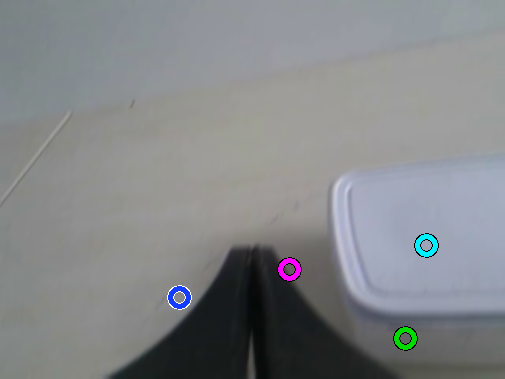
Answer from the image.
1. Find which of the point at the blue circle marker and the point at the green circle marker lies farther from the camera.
the point at the blue circle marker
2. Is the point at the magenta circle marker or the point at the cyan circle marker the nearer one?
the point at the cyan circle marker
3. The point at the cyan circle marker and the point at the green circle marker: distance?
2.2 in
